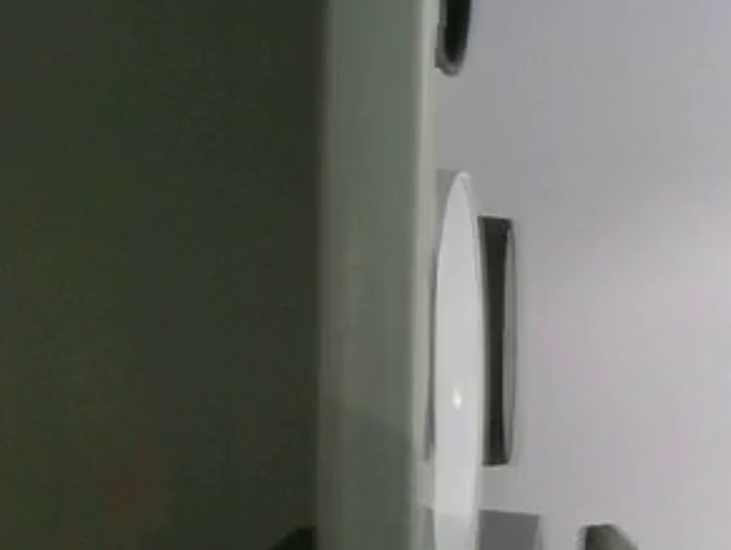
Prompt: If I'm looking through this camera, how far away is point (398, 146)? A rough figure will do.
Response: ~4 in.

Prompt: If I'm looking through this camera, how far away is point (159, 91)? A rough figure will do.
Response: ~7 in.

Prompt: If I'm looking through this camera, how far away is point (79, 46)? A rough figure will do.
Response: ~7 in.

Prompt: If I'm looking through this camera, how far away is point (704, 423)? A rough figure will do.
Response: ~31 in.

